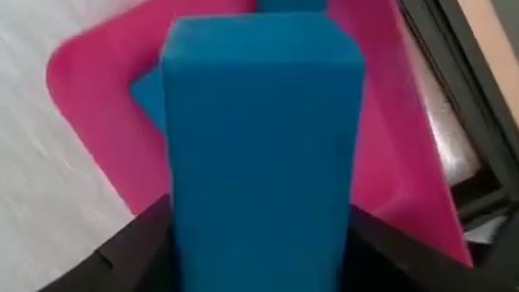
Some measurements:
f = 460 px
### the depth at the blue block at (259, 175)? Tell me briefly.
Somewhere near 7.8cm.

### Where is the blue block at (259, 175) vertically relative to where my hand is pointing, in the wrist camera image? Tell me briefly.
2.3cm up in the tool frame.

